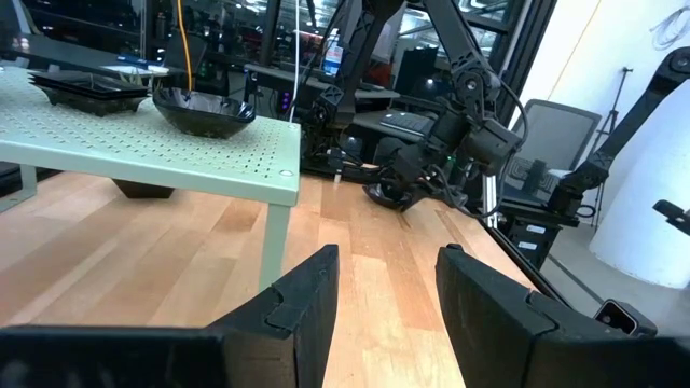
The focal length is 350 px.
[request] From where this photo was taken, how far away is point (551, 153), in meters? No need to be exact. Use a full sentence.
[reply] The camera sees point (551, 153) at a depth of 1.41 m.
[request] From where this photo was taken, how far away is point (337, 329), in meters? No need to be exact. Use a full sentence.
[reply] The camera sees point (337, 329) at a depth of 0.33 m.
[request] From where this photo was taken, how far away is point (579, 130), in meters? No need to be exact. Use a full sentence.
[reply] The camera sees point (579, 130) at a depth of 1.43 m.
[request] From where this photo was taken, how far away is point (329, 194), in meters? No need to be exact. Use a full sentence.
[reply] The camera sees point (329, 194) at a depth of 0.66 m.
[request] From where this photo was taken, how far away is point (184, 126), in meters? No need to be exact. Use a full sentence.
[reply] The camera sees point (184, 126) at a depth of 0.29 m.
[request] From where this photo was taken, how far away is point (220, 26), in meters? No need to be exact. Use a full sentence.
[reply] The camera sees point (220, 26) at a depth of 2.23 m.
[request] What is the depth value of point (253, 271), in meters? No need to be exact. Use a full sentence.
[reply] Measured from the camera, point (253, 271) is 0.39 m away.
